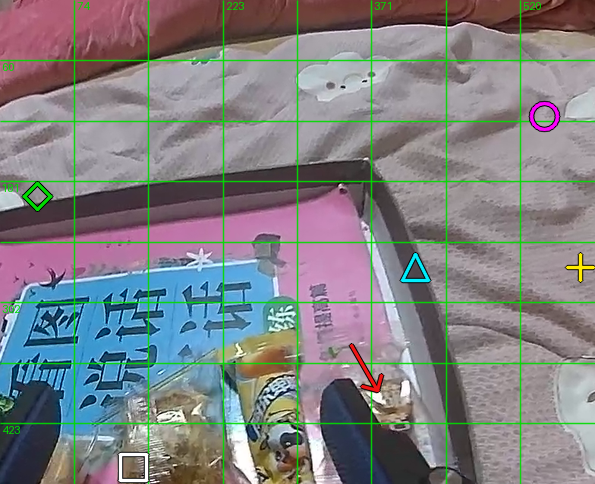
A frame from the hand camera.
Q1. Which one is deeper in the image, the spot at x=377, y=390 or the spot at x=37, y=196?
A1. the spot at x=37, y=196

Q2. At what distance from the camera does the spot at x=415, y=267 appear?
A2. about 23.6cm

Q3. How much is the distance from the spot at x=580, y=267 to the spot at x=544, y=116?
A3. about 18.9cm

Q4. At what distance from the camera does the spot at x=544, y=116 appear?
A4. about 37.9cm

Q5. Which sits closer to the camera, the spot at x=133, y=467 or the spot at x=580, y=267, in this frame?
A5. the spot at x=133, y=467

